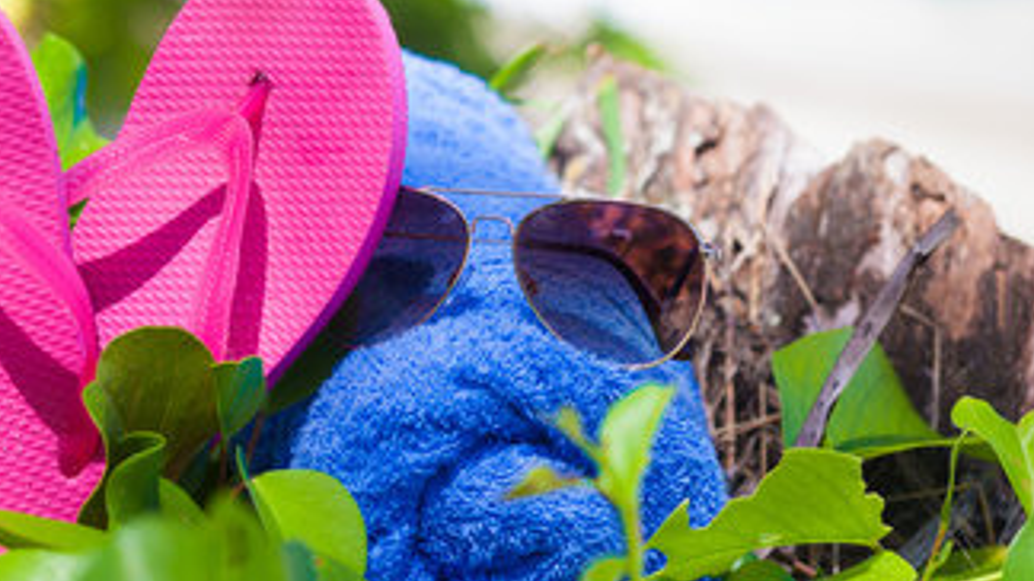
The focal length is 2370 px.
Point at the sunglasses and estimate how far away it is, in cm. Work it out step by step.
Position in the image: (553, 266)
Edge pixels: (368, 263), (703, 279)
Apparent span = sqrt((703 - 368)^2 + (279 - 263)^2) = 335 px
True span: about 12.9 cm
Depth = focal length * true span / apparent span = 2370 * 12.9 / 335 = 91.3 cm
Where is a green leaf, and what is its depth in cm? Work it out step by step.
Position in the image: (777, 515)
Edge pixels: (649, 544), (866, 490)
Apparent span = sqrt((866 - 649)^2 + (544 - 490)^2) = 224 px
True span: about 7.0 cm
Depth = focal length * true span / apparent span = 2370 * 7.0 / 224 = 74.1 cm
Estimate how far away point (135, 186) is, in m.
0.902
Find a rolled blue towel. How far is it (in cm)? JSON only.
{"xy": [483, 407], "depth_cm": 84.9}
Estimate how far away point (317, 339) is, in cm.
89.1
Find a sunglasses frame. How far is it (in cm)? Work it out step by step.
Position in the image: (518, 272)
Edge pixels: (397, 193), (710, 298)
Apparent span = sqrt((710 - 397)^2 + (298 - 193)^2) = 330 px
True span: about 13.1 cm
Depth = focal length * true span / apparent span = 2370 * 13.1 / 330 = 94.1 cm
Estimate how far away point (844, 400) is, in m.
0.875
